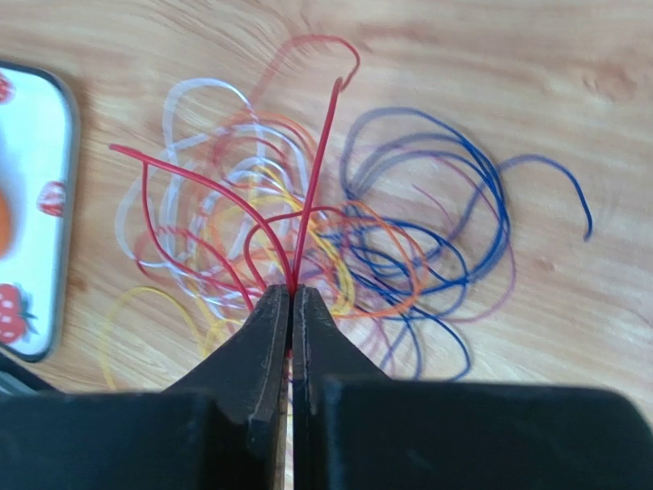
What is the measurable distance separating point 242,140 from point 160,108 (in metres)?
0.077

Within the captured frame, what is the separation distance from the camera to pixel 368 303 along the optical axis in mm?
339

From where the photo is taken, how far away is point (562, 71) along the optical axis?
0.276 meters

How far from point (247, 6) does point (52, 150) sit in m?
0.221

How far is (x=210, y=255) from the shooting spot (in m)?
0.386

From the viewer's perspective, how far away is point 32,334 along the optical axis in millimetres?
479

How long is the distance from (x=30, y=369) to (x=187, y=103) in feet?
1.055

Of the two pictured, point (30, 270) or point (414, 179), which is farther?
point (30, 270)

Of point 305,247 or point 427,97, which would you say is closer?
point 427,97

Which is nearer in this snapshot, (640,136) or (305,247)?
(640,136)

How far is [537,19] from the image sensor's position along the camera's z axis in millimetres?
277

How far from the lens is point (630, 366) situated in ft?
0.935

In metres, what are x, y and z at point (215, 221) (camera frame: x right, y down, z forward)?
(-0.082, -0.018, 0.380)

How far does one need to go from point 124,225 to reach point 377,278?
0.715ft

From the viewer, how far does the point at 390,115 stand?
1.035 ft

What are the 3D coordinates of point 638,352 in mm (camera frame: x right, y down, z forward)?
(162, 56, 283)

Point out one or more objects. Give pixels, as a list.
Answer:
- red cable (316, 164)

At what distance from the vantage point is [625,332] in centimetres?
28.4
